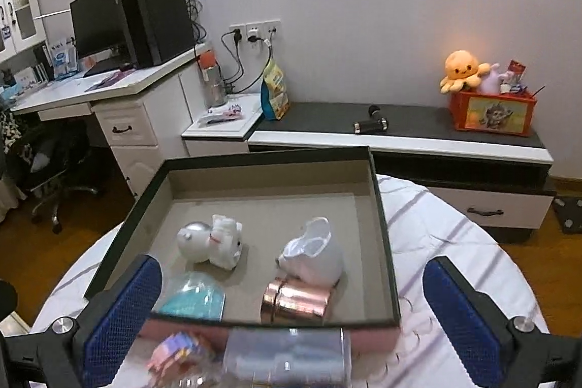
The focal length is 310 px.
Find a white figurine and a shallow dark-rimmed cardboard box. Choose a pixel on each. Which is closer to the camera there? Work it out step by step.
White figurine: at (314, 258), depth ≈ 25.2 cm
Shallow dark-rimmed cardboard box: at (271, 192), depth ≈ 41.1 cm
Depths: 25.2 < 41.1
Closer: white figurine
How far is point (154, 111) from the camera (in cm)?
109.2
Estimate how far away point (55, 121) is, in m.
1.498
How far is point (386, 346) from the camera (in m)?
0.214
